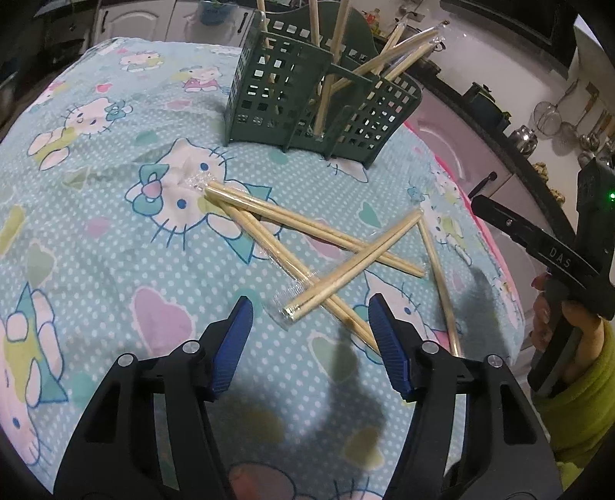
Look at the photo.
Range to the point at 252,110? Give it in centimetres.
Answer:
17.4 cm.
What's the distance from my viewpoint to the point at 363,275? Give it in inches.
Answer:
6.6 in.
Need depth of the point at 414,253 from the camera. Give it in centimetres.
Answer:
21.2 cm.
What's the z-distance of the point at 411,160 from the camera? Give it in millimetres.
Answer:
358 mm.
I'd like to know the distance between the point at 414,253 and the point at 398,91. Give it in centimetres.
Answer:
16.2 cm.
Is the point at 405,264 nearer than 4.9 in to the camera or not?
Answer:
No.
